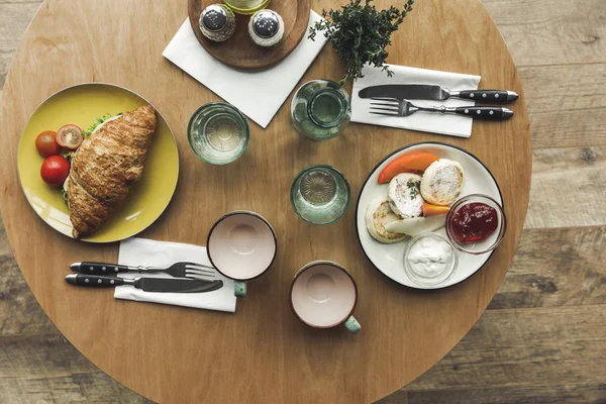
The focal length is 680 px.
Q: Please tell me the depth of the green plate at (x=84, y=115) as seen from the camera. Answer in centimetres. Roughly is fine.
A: ~94 cm
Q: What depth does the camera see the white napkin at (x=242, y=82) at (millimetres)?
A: ~940 mm
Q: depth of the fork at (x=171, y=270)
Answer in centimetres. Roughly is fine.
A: ~94 cm
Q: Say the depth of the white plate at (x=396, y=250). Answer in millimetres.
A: ~937 mm
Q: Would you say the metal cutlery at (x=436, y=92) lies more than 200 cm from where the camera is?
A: No
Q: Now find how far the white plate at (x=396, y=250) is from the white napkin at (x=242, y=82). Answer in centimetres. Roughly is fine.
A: ~32 cm
